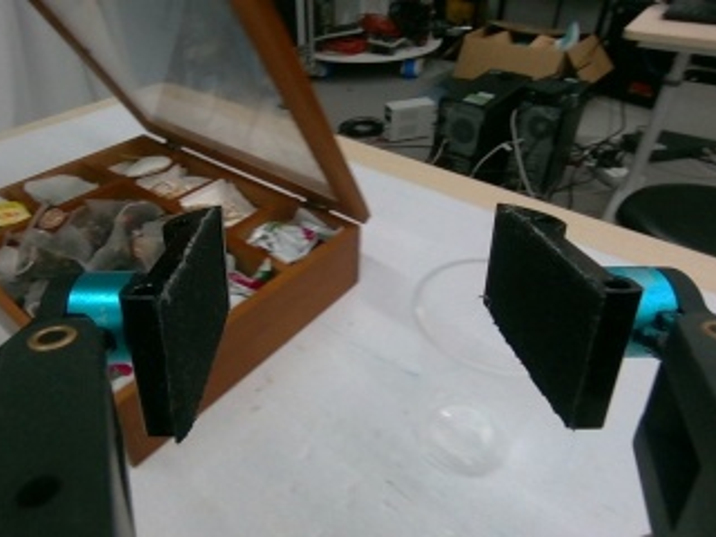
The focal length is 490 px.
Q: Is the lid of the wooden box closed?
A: No, it's open.
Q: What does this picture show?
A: A robot gripper with black pads is held over a white table with an open wooden box of small packets and some clear round items, with computer equipment on the floor behind.
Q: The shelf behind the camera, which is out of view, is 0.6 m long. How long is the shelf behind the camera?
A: The shelf is 0.6 m long.
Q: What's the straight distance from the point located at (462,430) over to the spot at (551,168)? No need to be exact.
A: That's roughly 165 centimetres.
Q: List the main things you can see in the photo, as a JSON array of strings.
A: ["gripper fingers", "wooden box with a clear lid", "small packets", "clear round items", "white table", "cardboard box", "computer towers", "cables", "black stool"]
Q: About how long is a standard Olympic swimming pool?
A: 50 metres
